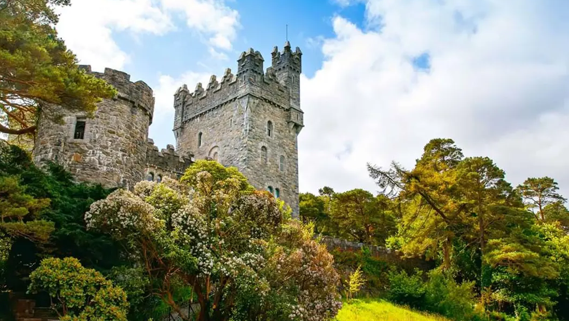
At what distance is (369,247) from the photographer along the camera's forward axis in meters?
26.8

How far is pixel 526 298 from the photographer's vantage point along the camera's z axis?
77.2ft

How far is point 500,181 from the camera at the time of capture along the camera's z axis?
2545 centimetres

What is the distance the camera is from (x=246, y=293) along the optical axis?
11.9 metres

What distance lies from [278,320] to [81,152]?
839 cm

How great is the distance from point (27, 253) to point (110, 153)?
4.64 meters

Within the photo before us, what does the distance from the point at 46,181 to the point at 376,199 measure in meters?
26.4

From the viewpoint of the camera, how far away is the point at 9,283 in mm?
12321

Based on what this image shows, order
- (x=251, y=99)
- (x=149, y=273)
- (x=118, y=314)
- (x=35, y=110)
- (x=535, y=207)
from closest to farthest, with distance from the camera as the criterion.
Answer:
(x=118, y=314) → (x=149, y=273) → (x=35, y=110) → (x=251, y=99) → (x=535, y=207)

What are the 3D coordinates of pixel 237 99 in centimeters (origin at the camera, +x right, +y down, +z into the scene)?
(-320, -413, 3282)

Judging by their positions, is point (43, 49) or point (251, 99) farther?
point (251, 99)

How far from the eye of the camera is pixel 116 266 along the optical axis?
12139 millimetres

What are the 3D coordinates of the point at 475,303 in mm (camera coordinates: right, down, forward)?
(9339, 7000, 23877)

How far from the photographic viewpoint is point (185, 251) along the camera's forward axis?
11790mm

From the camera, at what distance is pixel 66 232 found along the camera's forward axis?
11.5 m

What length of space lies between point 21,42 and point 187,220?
5.62 metres

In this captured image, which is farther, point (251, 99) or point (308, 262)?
point (251, 99)

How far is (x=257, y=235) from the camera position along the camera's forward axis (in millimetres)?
13093

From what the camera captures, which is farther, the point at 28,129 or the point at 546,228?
the point at 546,228

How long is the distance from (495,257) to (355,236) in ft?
47.8

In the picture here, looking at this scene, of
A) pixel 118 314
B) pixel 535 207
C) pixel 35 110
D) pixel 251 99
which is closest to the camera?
pixel 118 314

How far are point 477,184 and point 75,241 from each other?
65.7 ft

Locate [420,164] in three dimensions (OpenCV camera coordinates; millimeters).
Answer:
(7727, 226, 27699)
